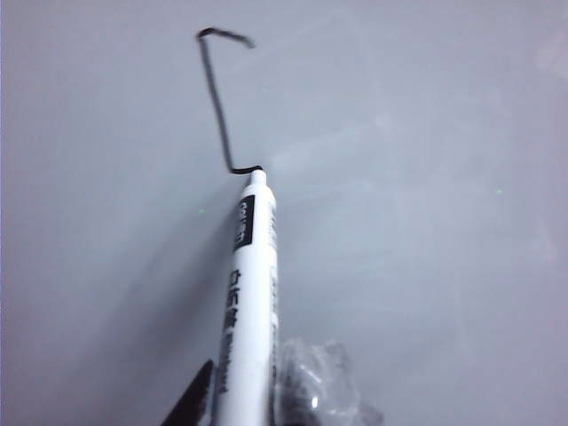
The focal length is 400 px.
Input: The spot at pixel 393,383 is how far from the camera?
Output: Approximately 207 mm
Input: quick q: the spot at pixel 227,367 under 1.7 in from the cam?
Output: No
